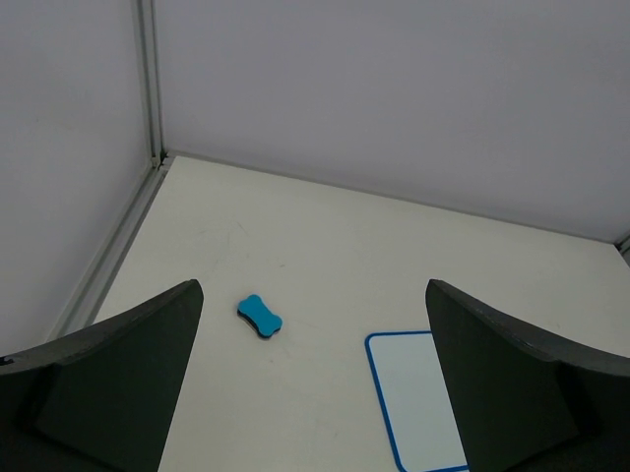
Is the spot at pixel <267, 406> less than 30 centimetres out from the lens? Answer yes or no. -> no
What distance is the eraser at pixel <260, 317> from the camera at in centimeters? Answer in a sentence. -> The eraser at pixel <260, 317> lies at roughly 59.6 centimetres from the camera.
In this picture, how far from the camera is the spot at pixel <336, 397> in centimeters? Answer in a sentence. -> The camera sees the spot at pixel <336, 397> at a depth of 54.7 centimetres.
Estimate how far from the lens the spot at pixel <298, 167> is. Measure in centimeters. Answer in a sentence. -> Looking through the camera, the spot at pixel <298, 167> is about 87.0 centimetres away.
